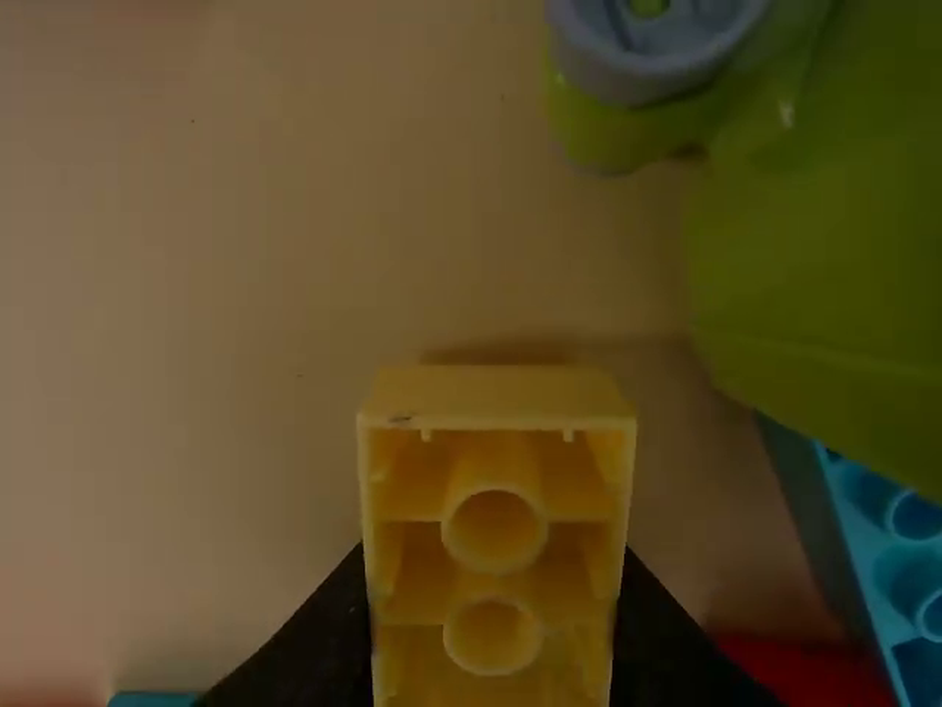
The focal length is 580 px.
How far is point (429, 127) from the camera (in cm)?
8.0
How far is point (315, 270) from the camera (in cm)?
8.6
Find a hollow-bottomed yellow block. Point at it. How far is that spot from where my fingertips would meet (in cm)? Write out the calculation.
Where the fingertips would meet: pixel (486, 567), depth ≈ 9.5 cm
Hollow-bottomed yellow block: pixel (493, 395), depth ≈ 7.3 cm
Ahead = object depth - fingertip depth = 7.3 - 9.5 = -2.2 cm
Right of the fingertips ≈ 0.1 cm
Down from the fingertips ≈ -3.0 cm
Straight-line distance = √(ahead² + right² + down²) = √((-2.2)² + 0.1² + (-3.0)²) = 3.7 cm
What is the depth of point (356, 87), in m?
0.079
